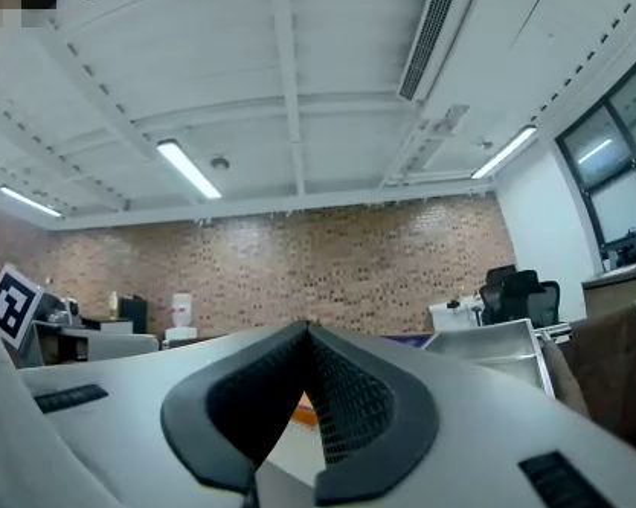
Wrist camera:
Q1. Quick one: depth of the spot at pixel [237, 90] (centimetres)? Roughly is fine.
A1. 203 centimetres, roughly.

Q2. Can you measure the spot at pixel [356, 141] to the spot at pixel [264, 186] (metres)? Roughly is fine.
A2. Estimated: 2.00 metres.

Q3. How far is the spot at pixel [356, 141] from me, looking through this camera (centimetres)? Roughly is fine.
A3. Roughly 309 centimetres.

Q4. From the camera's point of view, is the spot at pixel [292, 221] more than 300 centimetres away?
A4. yes

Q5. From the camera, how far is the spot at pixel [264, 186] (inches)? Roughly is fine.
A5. The camera is 166 inches from the spot at pixel [264, 186].

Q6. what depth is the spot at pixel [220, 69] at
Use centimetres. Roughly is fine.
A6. 172 centimetres from the camera.

